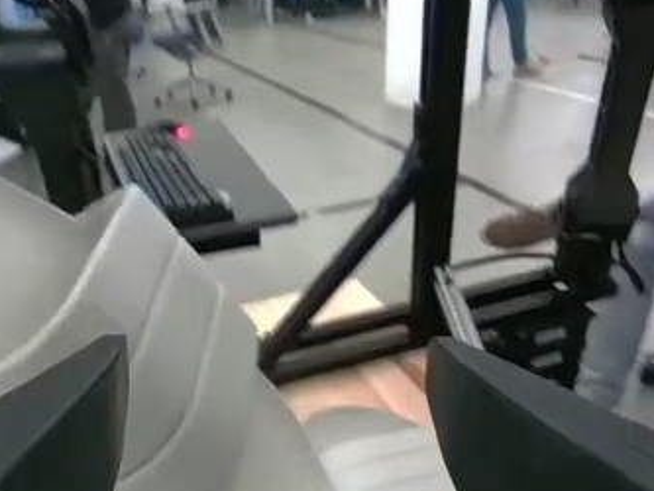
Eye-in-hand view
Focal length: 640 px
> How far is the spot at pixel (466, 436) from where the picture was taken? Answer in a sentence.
The depth of the spot at pixel (466, 436) is 3.8 in.
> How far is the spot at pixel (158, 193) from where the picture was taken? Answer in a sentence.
The depth of the spot at pixel (158, 193) is 39.8 in.
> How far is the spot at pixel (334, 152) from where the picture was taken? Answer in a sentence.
The depth of the spot at pixel (334, 152) is 153.5 in.
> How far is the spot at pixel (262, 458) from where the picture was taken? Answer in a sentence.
The depth of the spot at pixel (262, 458) is 9.5 in.
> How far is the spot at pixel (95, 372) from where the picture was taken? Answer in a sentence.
The depth of the spot at pixel (95, 372) is 3.3 in.
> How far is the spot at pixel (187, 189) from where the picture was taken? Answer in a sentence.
The depth of the spot at pixel (187, 189) is 40.5 in.
